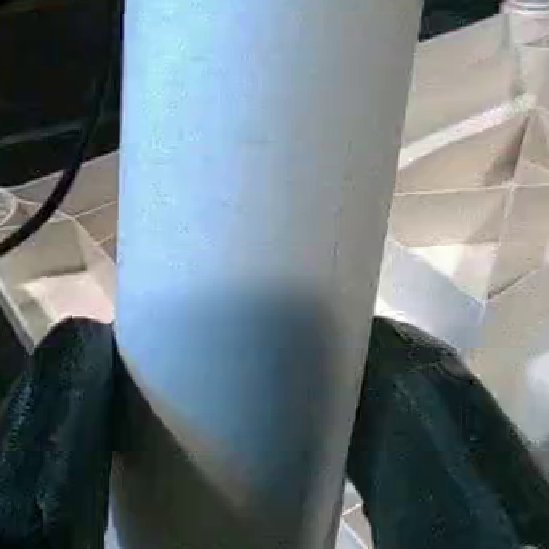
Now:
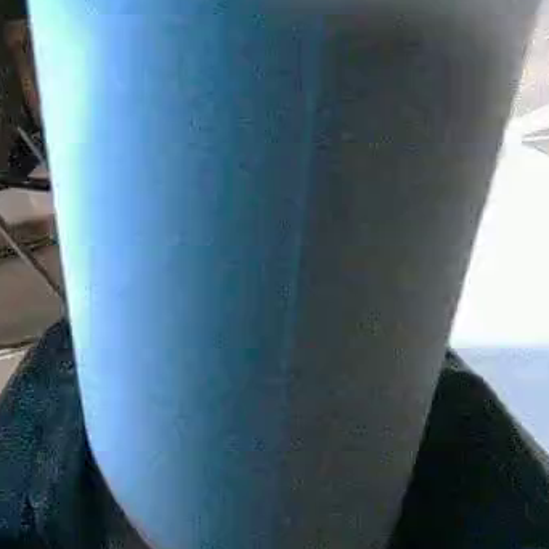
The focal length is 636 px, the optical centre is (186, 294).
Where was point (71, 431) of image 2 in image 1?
on the gripper
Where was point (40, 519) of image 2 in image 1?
on the gripper
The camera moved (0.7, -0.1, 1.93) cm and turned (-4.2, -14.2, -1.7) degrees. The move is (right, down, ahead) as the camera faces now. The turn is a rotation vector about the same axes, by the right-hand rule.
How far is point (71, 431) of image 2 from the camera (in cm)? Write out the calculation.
In image 1: it moves with the camera, so can't triangulate
Depth by eye ~ 7.1 cm
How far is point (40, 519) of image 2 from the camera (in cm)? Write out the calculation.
In image 1: it moves with the camera, so can't triangulate
Depth by eye ~ 6.1 cm
